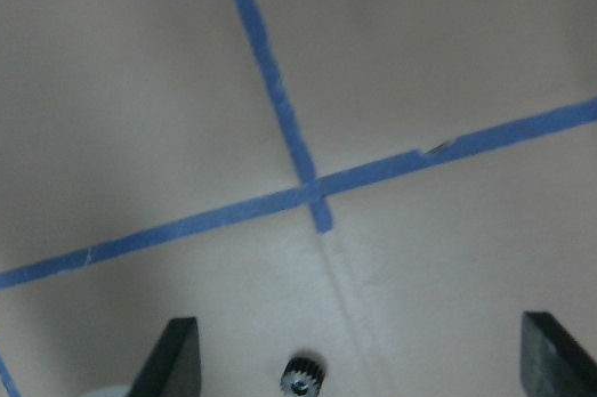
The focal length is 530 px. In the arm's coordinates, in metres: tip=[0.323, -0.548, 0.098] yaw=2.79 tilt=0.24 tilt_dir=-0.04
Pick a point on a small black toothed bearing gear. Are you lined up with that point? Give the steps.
Small black toothed bearing gear: at (300, 381)
Where the gripper would land: (389, 217)
Offset right in the picture ≈ -0.047 m
Offset up in the picture ≈ -0.095 m
Picture right, in the arm's axes = (cos(yaw), sin(yaw)) = (cos(2.79), sin(2.79)) = (-0.939, 0.344)
Picture up, in the arm's axes = (-sin(yaw), cos(yaw)) = (-0.344, -0.939)
Move = offset right · picture right + offset up · picture up = -0.047 · (-0.939, 0.344) + (-0.095) · (-0.344, -0.939) = (0.077, 0.073) m
Target = tip + move = (0.323, -0.548) + (0.077, 0.073) = (0.400, -0.475) m
Length of the move = √(0.077² + 0.073²) = 0.106 m
Lined up (within 0.02 m)? 0.106 ≥ 0.02, so no
